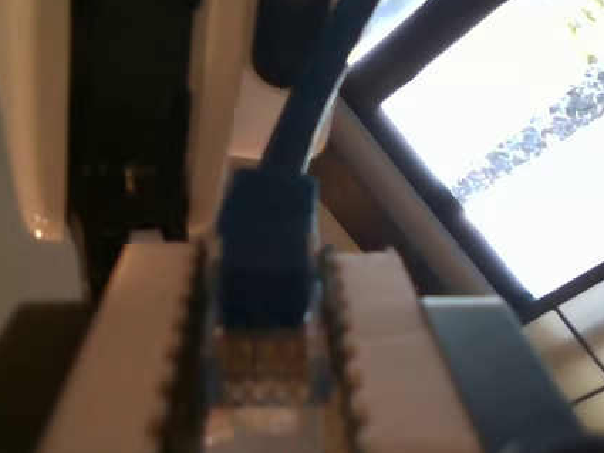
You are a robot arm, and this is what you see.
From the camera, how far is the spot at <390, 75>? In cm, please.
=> 247.5
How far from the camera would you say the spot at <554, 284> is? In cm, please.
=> 242.3
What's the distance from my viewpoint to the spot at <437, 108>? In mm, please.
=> 2489
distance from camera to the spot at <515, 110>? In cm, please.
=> 253.2
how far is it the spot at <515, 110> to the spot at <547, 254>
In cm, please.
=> 42.9
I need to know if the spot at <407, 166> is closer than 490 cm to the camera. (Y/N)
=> Y
